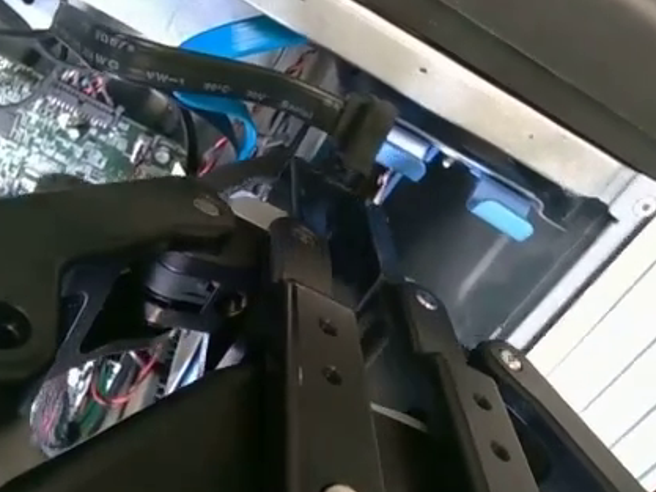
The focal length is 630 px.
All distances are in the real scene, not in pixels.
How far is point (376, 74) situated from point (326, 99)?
0.01 m

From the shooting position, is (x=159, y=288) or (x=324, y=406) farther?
(x=159, y=288)

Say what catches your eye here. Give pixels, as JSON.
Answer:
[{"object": "flat black cable", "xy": [199, 68]}]

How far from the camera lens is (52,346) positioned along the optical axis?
0.07 m

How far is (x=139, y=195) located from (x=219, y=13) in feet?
0.33

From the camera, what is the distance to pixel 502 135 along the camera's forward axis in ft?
0.44

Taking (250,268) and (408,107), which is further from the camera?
(408,107)

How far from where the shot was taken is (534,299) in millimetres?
164

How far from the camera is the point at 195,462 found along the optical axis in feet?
0.24

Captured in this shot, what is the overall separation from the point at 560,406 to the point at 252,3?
0.10 m

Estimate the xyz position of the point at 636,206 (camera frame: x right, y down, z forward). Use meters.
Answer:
(0.070, -0.009, 0.144)

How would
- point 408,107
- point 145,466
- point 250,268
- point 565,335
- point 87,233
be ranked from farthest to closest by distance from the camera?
point 565,335 → point 408,107 → point 250,268 → point 87,233 → point 145,466

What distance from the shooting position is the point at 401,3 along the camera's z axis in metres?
0.12

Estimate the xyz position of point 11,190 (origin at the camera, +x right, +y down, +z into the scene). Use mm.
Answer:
(-156, -27, 299)

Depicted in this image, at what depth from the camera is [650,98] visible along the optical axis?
0.13 metres

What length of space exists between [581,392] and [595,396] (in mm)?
11

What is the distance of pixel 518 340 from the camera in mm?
167

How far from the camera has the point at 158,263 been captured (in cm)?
10.4
